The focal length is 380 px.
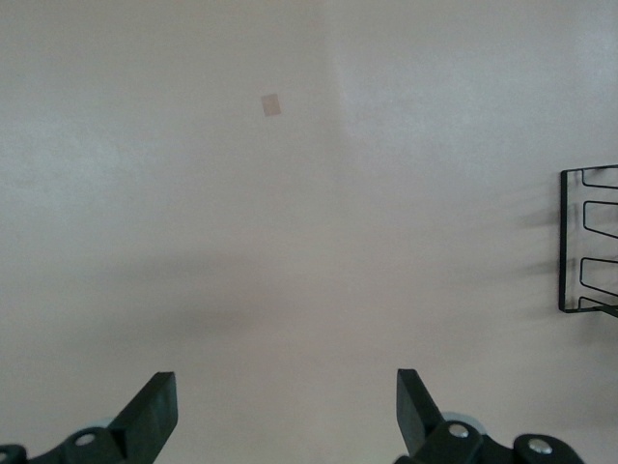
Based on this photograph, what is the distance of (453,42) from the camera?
1.758ft

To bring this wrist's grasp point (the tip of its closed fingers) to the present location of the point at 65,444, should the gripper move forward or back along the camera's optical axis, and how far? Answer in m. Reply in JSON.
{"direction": "back", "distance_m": 0.061}

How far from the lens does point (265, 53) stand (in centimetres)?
53.6

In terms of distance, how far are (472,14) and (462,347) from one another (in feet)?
1.651

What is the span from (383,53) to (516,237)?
34.4 centimetres

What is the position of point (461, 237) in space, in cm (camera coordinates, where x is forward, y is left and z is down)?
(57.9, -23.1, 0.2)

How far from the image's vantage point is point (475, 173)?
564 millimetres

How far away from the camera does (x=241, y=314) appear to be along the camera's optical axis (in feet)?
1.951

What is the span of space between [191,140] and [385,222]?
31.6 centimetres

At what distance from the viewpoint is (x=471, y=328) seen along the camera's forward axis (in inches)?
23.68

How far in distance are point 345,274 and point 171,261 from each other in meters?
0.271

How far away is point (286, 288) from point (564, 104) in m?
0.500

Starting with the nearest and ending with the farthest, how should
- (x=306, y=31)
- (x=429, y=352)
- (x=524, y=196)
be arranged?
1. (x=306, y=31)
2. (x=524, y=196)
3. (x=429, y=352)

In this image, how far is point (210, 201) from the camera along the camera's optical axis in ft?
1.862

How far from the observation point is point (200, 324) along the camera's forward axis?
59.7 cm

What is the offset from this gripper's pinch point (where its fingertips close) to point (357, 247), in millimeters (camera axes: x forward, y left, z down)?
(416, -81, -44)

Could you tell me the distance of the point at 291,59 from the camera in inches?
21.15

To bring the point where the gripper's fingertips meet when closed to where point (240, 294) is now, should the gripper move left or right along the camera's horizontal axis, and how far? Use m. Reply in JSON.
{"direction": "left", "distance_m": 0.102}

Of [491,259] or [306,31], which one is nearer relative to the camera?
[306,31]

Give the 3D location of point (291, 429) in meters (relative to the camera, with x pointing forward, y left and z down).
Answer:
(0.626, 0.035, 0.325)

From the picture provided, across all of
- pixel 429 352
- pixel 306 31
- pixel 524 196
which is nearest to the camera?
pixel 306 31

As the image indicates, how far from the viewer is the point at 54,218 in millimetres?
569

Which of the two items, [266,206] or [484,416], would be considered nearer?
[266,206]

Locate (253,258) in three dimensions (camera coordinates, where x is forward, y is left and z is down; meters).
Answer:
(0.581, 0.091, 0.035)

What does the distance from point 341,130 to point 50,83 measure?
0.428 meters

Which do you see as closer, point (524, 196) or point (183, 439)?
point (524, 196)

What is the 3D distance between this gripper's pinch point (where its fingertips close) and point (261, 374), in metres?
0.481
